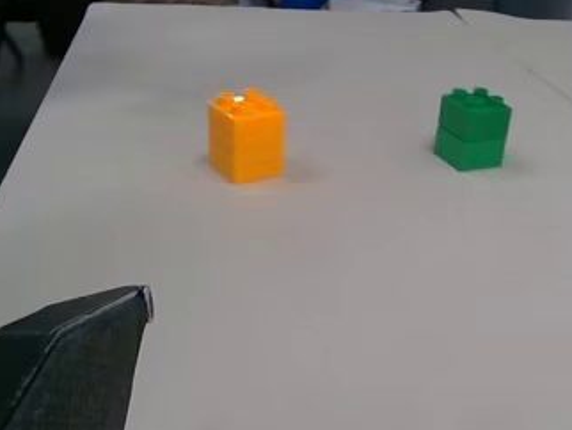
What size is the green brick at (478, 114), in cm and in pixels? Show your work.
True size ≈ 3.9 cm
Endpoints: (441, 114), (510, 114)
Size in pixels = 510 - 441 = 69 px
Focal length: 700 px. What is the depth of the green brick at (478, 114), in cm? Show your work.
Distance = focal length × true size / size in pixels = 700 × 3.9 / 69 = 39.6 cm
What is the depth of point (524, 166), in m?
0.414
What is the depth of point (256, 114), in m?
0.349
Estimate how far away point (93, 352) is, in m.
0.082
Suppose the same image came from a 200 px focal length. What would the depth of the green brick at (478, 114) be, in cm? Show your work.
Distance = focal length × true size / size in pixels = 200 × 3.9 / 69 = 11.3 cm
